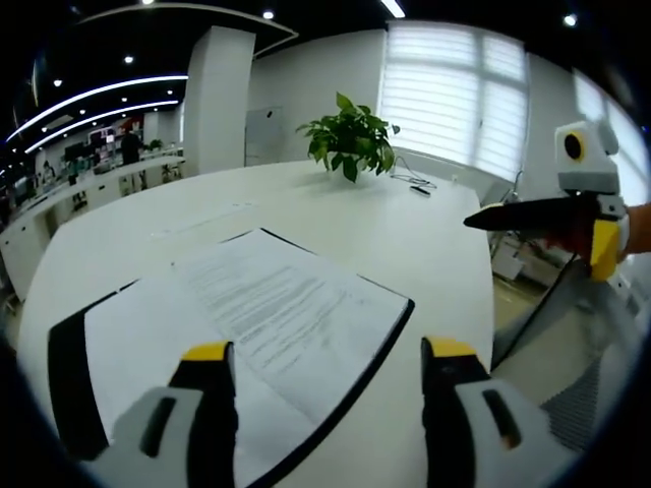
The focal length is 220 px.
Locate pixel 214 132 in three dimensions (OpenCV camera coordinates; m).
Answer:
(-1.421, -1.393, 2.151)

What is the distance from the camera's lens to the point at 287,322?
0.21m

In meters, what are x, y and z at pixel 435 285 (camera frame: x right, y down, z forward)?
(0.170, 0.065, 0.300)

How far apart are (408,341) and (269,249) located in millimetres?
243

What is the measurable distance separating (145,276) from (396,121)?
8.299ft

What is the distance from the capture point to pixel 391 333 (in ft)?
0.71

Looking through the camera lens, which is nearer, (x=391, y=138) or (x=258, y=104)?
(x=391, y=138)

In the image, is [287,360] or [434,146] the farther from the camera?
[434,146]

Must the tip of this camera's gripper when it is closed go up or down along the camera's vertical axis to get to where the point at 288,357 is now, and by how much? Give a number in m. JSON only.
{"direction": "down", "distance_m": 0.044}

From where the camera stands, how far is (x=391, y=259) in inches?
14.04

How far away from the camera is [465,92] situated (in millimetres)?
1448

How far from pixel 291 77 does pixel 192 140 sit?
1772 mm

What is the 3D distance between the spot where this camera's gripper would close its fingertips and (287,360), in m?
0.08

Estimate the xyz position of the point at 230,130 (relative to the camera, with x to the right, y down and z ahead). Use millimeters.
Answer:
(-1283, -1496, 2339)

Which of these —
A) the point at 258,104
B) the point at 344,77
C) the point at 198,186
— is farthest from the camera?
the point at 258,104

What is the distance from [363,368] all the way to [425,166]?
2318 millimetres

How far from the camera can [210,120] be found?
202.6cm

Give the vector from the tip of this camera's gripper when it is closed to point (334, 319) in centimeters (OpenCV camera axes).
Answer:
(0.4, 2.3, 10.2)

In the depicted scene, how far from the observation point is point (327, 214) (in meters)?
0.52

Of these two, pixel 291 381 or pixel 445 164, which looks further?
pixel 445 164

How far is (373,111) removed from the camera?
213.4cm

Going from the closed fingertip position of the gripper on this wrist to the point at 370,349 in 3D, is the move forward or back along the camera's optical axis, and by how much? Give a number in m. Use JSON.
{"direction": "forward", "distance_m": 0.069}

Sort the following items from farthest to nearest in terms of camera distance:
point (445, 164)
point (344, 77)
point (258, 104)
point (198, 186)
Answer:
point (258, 104) > point (344, 77) > point (445, 164) > point (198, 186)

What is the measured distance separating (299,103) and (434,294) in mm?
3215

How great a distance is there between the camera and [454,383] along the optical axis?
58mm

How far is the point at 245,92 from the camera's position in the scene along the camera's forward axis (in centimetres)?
221.3

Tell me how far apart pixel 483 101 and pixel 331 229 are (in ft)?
7.68
